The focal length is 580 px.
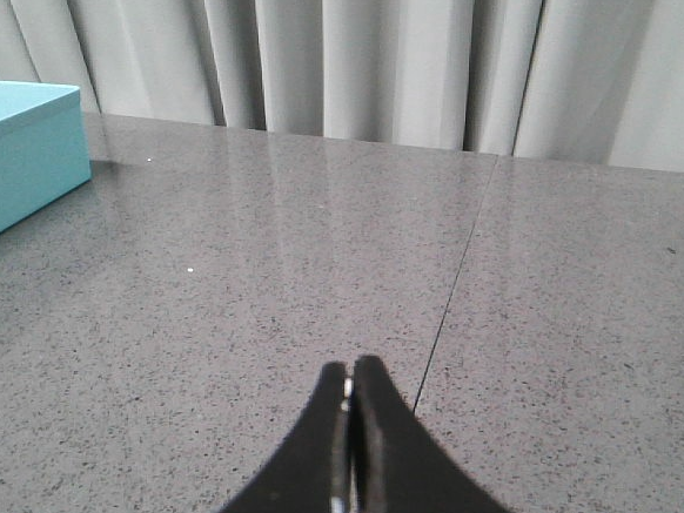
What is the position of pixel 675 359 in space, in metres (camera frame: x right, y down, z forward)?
(0.220, 0.068, 0.385)

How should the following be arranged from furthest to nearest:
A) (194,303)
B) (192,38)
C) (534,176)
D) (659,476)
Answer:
1. (192,38)
2. (534,176)
3. (194,303)
4. (659,476)

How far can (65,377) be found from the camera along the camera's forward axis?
1.258ft

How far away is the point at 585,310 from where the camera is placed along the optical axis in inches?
17.02

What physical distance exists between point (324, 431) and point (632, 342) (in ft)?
1.230

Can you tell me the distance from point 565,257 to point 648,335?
0.107 m

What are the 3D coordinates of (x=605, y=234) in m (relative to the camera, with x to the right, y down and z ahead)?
(0.241, -0.020, 0.529)

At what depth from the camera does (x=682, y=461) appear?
31.5 centimetres

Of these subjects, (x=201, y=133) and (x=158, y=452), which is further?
(x=201, y=133)

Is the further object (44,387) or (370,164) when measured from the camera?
(370,164)

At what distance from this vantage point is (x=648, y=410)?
13.67 inches

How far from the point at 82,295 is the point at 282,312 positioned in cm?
16.3

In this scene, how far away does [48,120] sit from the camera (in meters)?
0.578

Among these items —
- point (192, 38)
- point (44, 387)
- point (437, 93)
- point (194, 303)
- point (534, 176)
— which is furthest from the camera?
point (192, 38)

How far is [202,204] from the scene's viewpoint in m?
0.600

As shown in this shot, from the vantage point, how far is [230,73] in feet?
2.555

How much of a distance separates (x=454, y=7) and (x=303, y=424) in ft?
2.088

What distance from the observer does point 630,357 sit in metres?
0.387

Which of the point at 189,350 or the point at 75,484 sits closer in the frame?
the point at 75,484

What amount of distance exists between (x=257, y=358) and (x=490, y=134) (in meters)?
0.446

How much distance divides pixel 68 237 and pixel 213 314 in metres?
0.200

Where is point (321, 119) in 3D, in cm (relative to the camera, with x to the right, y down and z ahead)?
(-2.9, -19.2, 80.3)

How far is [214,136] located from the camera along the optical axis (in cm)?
77.9
